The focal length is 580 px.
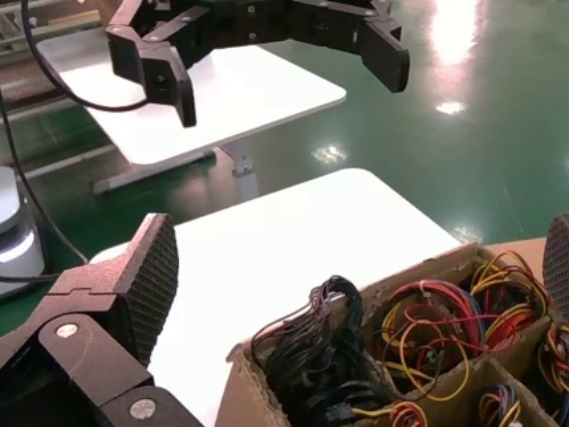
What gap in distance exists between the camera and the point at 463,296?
0.47 meters

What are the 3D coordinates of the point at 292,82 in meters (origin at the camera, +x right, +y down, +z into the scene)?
(0.025, -0.369, 1.625)

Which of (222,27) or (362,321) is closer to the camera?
(222,27)

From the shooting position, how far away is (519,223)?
1.94 metres

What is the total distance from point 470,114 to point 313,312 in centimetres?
232.5

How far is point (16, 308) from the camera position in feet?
5.79

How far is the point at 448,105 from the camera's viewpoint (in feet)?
8.82

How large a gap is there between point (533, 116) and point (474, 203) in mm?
770

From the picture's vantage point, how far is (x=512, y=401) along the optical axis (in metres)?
0.41

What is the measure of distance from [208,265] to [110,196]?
1.43 meters

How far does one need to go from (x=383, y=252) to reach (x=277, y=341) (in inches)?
19.79

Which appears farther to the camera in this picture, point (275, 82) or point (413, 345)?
point (275, 82)

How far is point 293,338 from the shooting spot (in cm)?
47.1

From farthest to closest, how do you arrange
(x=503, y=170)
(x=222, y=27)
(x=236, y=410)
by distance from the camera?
(x=503, y=170) > (x=236, y=410) > (x=222, y=27)

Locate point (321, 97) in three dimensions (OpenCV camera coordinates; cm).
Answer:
(10.0, -30.7, 152.1)

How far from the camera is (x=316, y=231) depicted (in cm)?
101.6

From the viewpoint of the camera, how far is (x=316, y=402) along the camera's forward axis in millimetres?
435

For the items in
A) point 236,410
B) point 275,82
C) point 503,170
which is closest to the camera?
point 236,410

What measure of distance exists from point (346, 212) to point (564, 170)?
1479 mm

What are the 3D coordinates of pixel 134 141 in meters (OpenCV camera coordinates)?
(-0.334, -0.163, 1.321)

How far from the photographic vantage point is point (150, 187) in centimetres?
230.5

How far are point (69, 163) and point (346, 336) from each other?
218.9 centimetres

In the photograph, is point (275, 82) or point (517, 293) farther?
point (275, 82)
